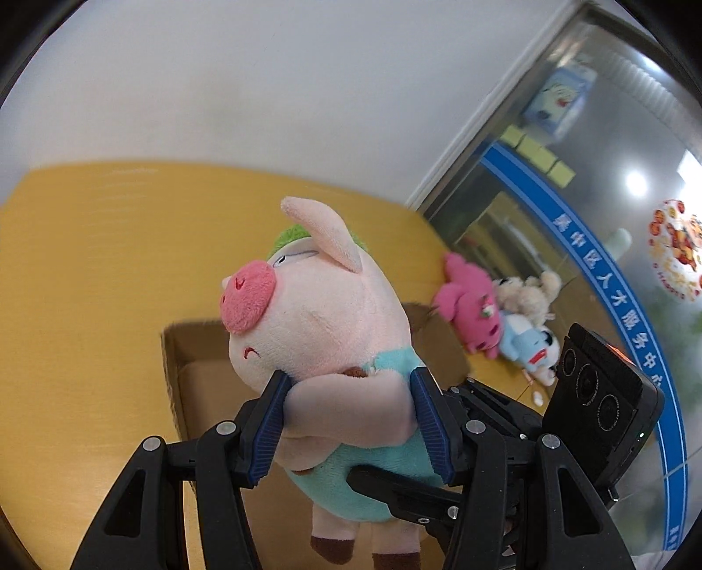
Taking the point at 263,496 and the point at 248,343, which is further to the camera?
the point at 263,496

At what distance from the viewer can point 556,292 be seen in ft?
2.16

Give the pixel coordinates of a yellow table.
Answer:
(88, 272)

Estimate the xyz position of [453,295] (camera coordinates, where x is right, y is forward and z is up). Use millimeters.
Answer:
(251, 629, 19)

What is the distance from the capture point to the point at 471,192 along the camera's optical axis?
0.95 metres

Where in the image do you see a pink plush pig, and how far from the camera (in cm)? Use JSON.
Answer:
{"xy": [325, 307], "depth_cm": 11.1}

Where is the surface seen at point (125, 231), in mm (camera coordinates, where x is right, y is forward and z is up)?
(-392, 337, 125)

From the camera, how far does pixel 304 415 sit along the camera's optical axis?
10.0 centimetres

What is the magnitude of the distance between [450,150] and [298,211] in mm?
999

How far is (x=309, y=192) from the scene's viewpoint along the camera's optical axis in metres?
0.71

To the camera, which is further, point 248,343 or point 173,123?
point 173,123

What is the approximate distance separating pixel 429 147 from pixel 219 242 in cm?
78.0

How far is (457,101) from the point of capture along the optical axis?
2.189 ft

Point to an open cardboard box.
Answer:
[176,377]

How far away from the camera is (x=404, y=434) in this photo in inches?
3.96

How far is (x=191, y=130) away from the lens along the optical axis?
1.558 feet

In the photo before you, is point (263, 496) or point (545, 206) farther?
point (545, 206)

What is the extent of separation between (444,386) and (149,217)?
634 mm

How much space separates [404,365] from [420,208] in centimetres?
108.5

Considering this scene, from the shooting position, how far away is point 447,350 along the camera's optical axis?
46.9cm
